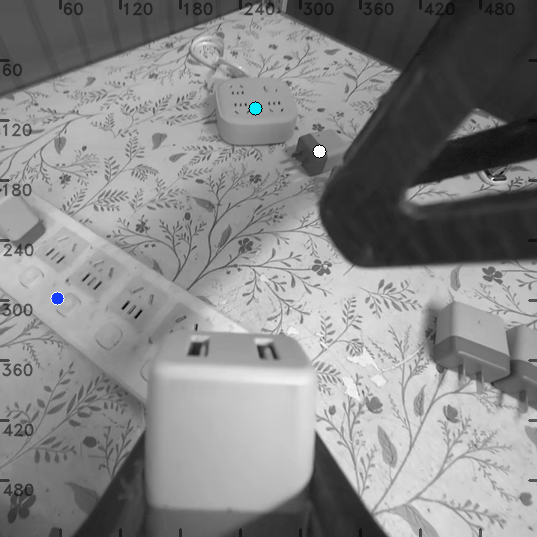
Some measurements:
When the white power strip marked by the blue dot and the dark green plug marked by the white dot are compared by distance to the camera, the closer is the white power strip.
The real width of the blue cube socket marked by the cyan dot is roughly 9.9 cm.
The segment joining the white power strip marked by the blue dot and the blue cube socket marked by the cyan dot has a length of 29.3 cm.
